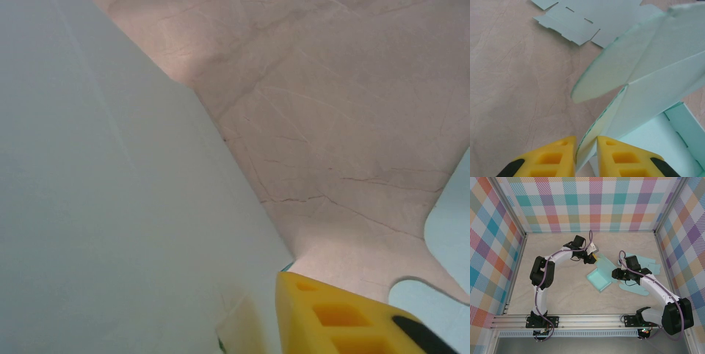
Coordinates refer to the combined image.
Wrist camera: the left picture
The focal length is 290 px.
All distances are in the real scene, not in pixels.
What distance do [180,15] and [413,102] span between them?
0.190 metres

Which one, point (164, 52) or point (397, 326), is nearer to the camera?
point (397, 326)

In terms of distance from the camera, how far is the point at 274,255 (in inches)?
6.61

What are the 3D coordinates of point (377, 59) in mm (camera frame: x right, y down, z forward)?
(85, -69, 167)

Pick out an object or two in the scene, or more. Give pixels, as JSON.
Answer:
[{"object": "pale panel", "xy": [110, 207]}]

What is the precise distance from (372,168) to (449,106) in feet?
0.159

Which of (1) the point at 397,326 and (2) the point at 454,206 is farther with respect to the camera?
(2) the point at 454,206

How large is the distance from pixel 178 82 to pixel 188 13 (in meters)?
0.064

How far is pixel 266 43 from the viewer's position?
0.201 meters

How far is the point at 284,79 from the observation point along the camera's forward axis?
7.70 inches

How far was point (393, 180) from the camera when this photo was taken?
0.535 feet

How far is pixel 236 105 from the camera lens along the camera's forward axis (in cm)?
21.3

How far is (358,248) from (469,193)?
0.063 m

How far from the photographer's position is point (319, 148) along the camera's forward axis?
0.184 metres

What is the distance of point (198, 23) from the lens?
230mm

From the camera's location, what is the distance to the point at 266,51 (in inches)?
7.92

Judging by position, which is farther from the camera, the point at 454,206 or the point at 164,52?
the point at 164,52

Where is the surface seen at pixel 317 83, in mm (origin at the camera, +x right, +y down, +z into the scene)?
(55, -60, 184)
